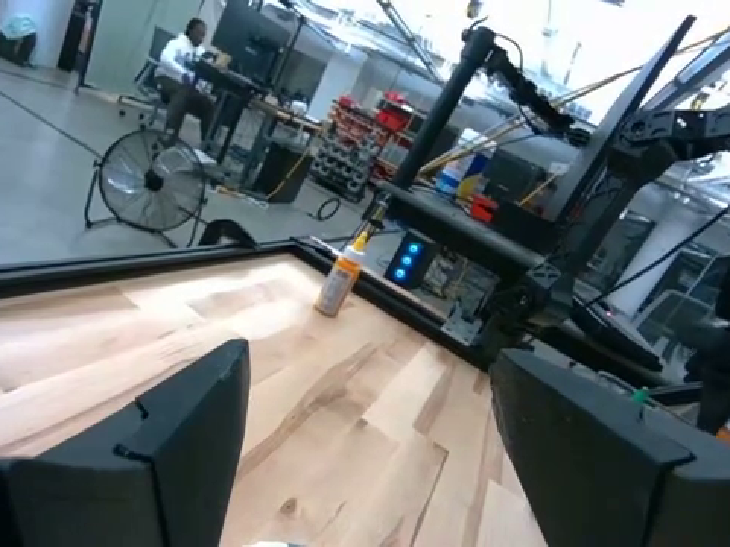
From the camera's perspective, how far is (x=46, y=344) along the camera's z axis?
346mm

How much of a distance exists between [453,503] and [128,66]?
472.7 cm

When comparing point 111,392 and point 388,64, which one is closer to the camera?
point 111,392

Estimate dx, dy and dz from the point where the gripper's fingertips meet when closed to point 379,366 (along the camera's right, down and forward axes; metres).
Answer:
(0.014, 0.093, 0.486)

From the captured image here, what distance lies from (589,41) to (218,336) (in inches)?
186.54

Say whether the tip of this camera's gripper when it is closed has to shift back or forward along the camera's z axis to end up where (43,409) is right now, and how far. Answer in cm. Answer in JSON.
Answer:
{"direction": "forward", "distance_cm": 17.9}

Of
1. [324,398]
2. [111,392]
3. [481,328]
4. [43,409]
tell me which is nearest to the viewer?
[43,409]

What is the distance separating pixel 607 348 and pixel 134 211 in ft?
7.15

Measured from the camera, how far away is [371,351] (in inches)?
24.74

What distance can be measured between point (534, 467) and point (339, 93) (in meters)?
4.68

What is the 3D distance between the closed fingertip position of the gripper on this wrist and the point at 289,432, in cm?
31.7

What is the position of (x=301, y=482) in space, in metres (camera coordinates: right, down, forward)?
(-0.046, 0.152, 0.353)

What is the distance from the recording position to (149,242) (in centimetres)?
242.6

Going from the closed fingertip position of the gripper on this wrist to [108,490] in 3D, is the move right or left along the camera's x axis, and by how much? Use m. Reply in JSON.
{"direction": "left", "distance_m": 0.027}

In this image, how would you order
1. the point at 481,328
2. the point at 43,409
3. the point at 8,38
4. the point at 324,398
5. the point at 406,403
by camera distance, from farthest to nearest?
the point at 8,38, the point at 481,328, the point at 406,403, the point at 324,398, the point at 43,409

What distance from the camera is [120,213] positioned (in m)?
2.33

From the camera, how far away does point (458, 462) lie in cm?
48.0

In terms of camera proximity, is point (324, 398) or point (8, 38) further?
point (8, 38)

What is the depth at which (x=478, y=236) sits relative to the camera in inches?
39.18

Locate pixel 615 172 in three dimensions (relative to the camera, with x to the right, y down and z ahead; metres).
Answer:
(0.337, -0.137, 0.689)

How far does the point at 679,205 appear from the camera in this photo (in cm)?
364.0

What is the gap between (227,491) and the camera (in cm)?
8.6

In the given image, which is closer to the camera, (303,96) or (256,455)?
(256,455)

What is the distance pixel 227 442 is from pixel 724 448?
0.07m

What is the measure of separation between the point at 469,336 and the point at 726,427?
0.36 metres

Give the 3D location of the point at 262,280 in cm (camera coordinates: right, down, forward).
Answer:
(-14.4, 1.0, 68.2)

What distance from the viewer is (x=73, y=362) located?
0.34 meters
